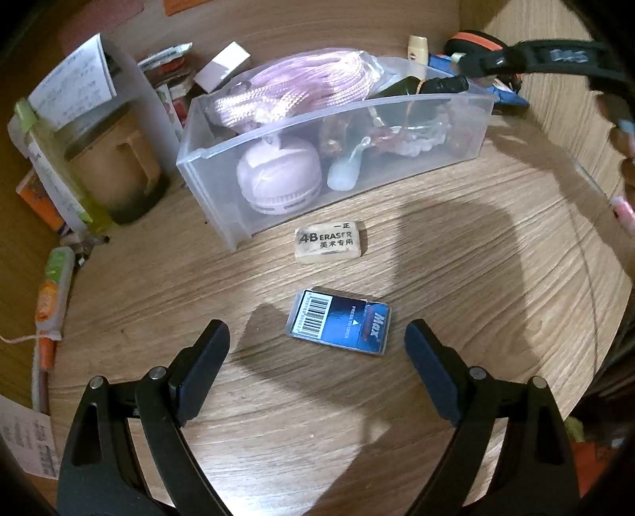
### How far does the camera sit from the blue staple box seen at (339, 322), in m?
~0.119 m

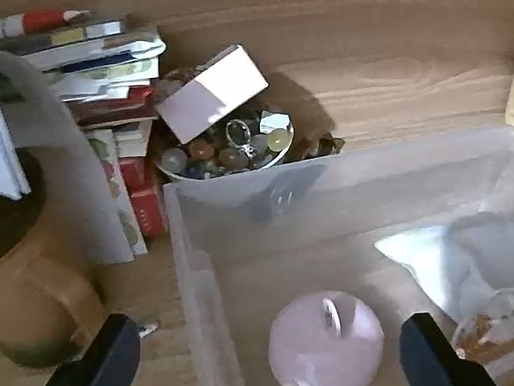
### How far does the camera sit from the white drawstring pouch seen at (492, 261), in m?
~0.232 m

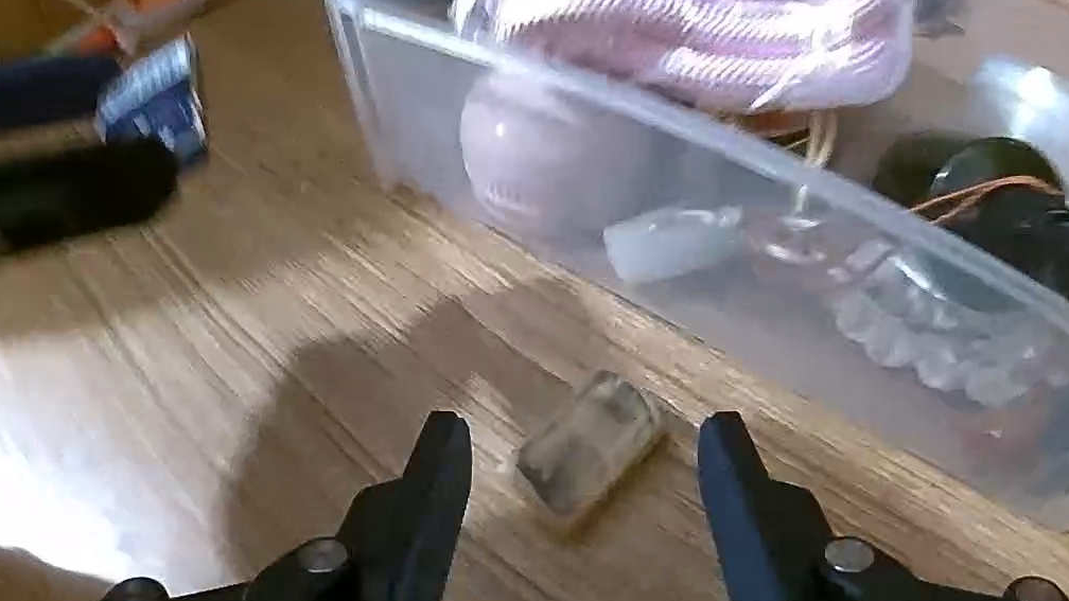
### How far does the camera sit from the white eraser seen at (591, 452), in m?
~0.156 m

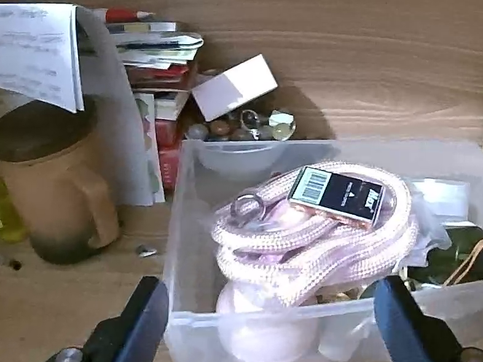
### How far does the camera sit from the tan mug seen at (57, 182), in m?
~0.222 m

